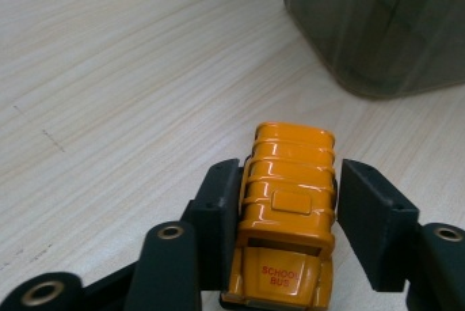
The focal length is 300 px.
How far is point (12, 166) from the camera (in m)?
0.132
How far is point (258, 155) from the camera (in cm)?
9.8
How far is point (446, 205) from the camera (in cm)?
13.3
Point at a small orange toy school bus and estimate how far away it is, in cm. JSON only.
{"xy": [288, 217], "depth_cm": 8.5}
